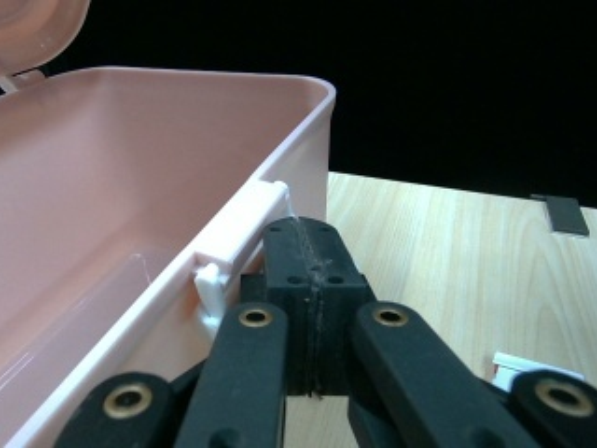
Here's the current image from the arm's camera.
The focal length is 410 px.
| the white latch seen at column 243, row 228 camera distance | 9 cm |
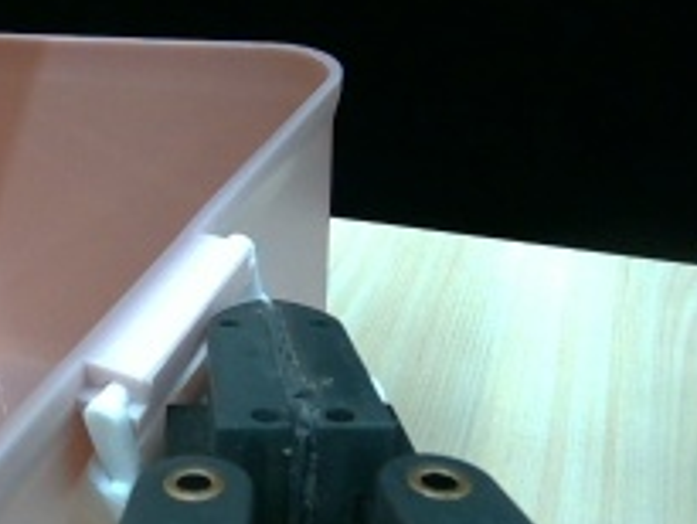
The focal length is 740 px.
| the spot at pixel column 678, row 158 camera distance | 74 cm |
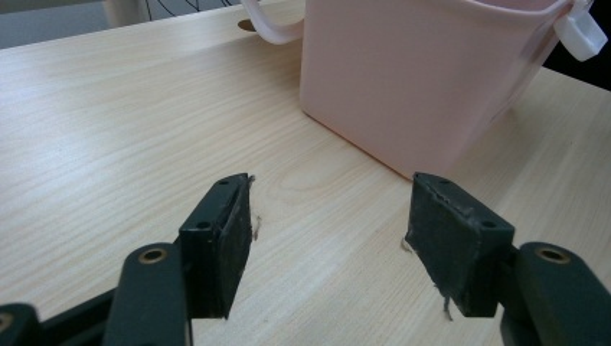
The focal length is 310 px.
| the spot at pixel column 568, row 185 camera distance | 26 cm |
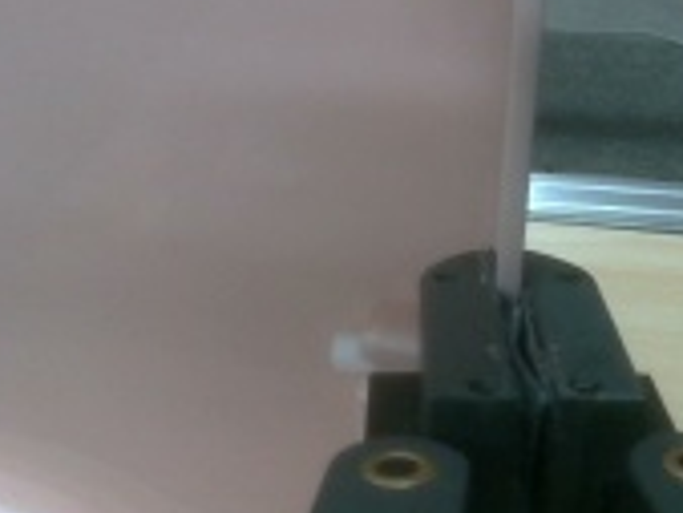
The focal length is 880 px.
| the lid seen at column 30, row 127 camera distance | 18 cm |
